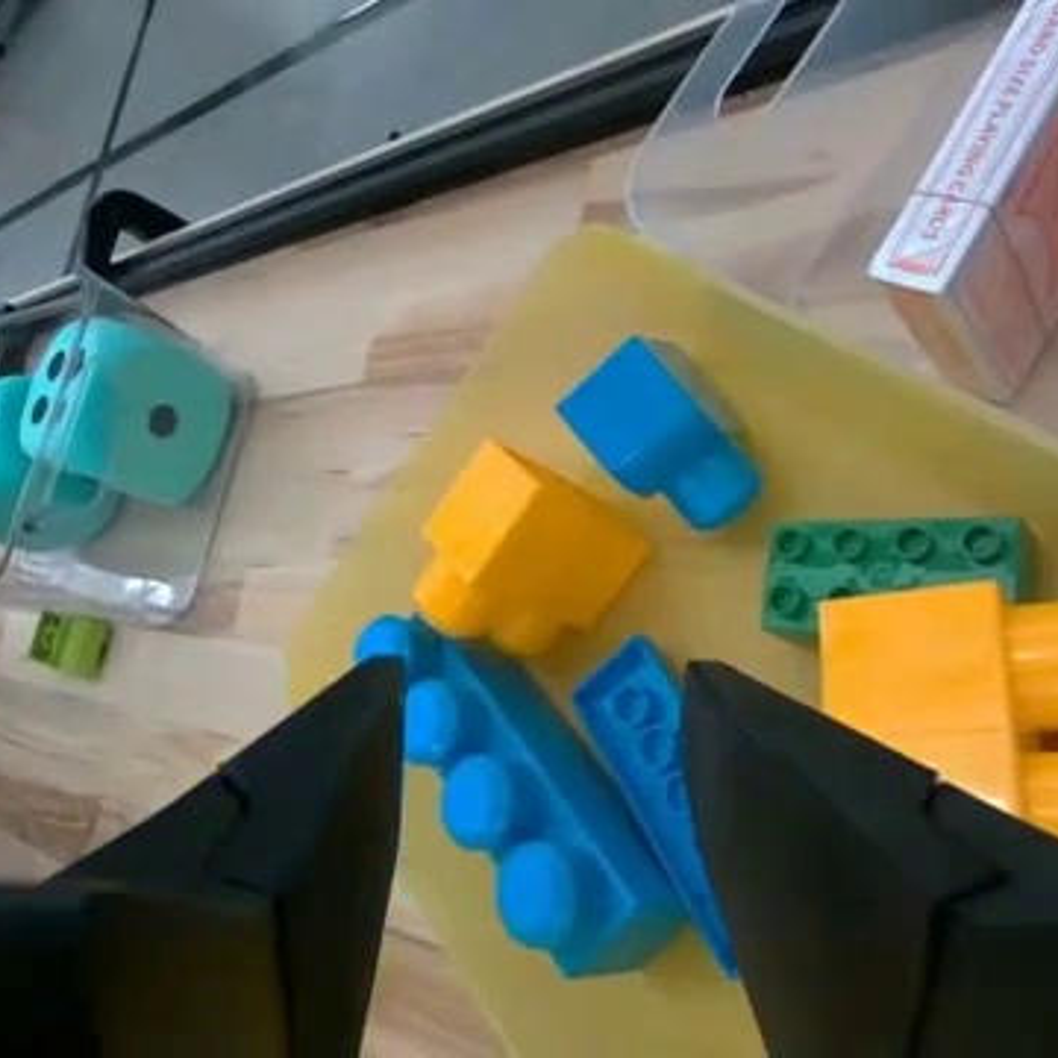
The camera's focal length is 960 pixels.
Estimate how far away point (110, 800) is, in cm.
50.2
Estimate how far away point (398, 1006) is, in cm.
34.0
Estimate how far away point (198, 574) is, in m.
0.506
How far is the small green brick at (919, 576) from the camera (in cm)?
23.8
